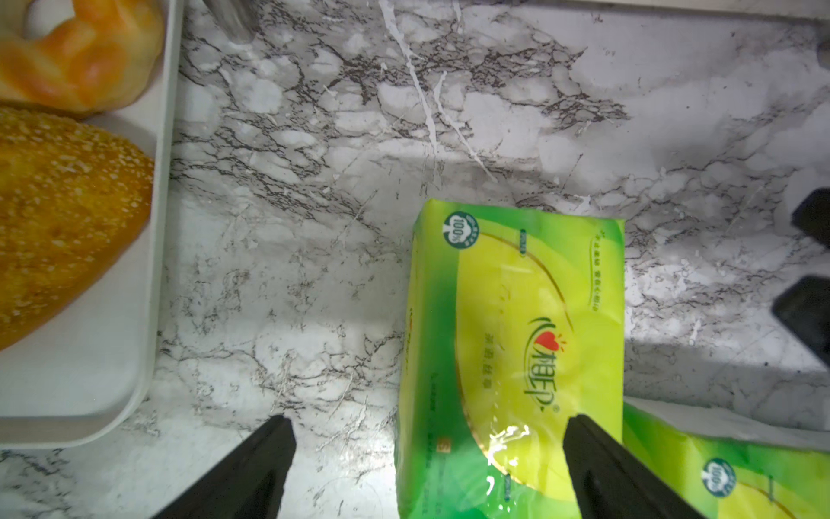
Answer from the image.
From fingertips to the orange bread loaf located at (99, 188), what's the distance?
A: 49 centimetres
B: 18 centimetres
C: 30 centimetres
B: 18 centimetres
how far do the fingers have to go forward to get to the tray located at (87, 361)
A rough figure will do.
5 centimetres.
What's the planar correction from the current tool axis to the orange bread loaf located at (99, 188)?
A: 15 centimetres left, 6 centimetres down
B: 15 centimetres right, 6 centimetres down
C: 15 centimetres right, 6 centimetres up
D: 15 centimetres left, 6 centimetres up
D: 15 centimetres left, 6 centimetres up
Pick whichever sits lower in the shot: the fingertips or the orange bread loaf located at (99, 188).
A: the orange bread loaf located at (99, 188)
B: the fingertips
B: the fingertips
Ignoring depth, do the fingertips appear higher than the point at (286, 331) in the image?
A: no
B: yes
A: no
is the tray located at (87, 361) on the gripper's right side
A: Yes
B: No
B: No
